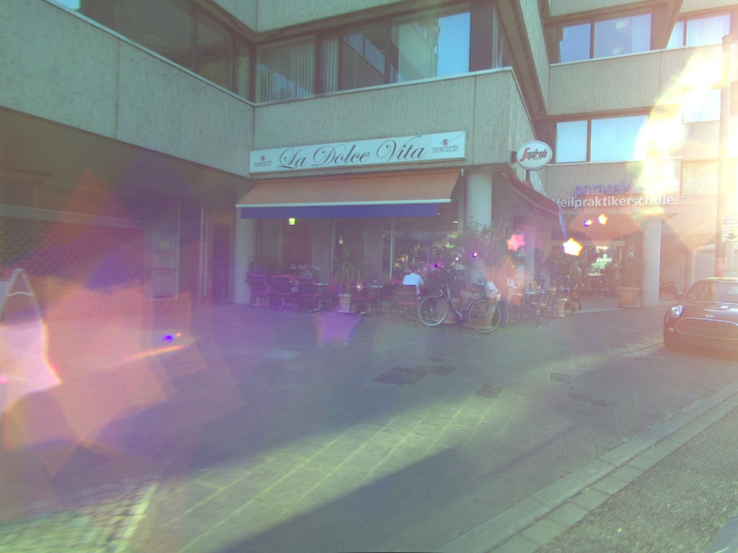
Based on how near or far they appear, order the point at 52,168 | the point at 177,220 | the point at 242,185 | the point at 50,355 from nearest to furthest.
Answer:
the point at 50,355 < the point at 52,168 < the point at 242,185 < the point at 177,220

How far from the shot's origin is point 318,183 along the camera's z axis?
1196 cm

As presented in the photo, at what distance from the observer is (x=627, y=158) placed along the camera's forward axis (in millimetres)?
16913

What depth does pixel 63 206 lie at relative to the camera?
37.4ft

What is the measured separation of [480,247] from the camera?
9680mm

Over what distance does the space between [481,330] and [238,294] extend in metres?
7.50

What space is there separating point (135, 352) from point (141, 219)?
7927 mm

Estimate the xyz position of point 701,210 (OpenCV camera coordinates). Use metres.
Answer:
(17.81, -3.40, 23.64)

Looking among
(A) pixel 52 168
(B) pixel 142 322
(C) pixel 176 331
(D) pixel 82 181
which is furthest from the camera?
(D) pixel 82 181

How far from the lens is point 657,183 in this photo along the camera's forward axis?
54.2 ft

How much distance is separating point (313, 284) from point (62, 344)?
559cm

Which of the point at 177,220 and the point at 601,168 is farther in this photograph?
the point at 601,168

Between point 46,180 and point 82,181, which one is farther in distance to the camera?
point 82,181

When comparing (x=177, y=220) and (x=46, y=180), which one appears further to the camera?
(x=177, y=220)

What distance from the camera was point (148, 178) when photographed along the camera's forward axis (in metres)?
12.4

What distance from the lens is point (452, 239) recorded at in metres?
10.2

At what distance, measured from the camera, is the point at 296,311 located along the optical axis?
11348 mm

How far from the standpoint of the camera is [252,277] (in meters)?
12.2

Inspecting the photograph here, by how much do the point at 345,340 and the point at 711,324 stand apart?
672 cm

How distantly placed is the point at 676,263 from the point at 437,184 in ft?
117

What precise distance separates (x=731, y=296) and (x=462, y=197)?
6011 millimetres

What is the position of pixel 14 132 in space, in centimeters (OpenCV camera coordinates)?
(-656, -258, 879)

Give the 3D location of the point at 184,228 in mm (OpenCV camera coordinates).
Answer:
(-5705, -1422, 14482)
